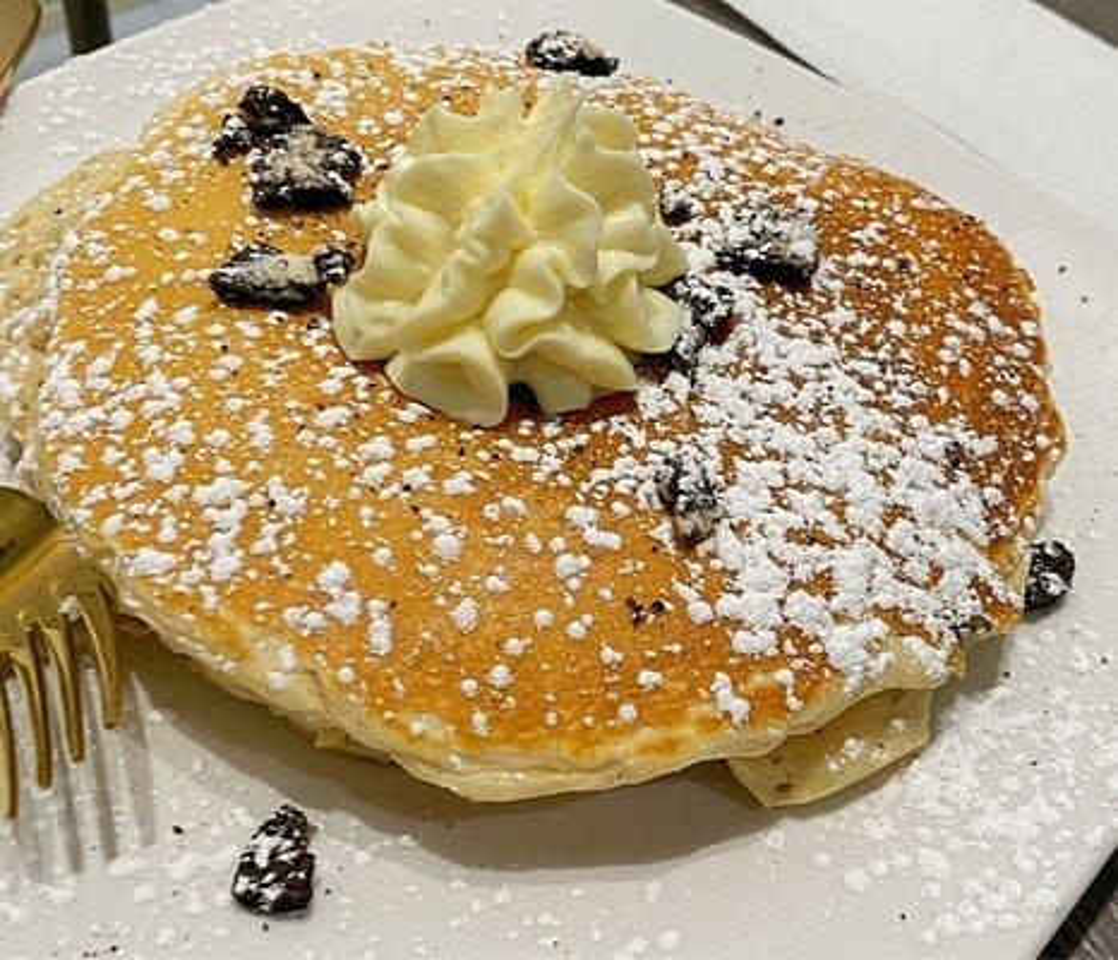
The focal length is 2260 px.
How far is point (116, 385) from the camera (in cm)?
36.1
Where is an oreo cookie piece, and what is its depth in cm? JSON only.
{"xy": [277, 277], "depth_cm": 37.0}
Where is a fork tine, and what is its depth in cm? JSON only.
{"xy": [65, 680], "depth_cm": 34.1}
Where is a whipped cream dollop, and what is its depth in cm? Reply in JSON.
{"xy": [514, 260], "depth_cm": 36.7}
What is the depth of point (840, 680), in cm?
34.9
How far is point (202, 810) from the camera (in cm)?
34.8
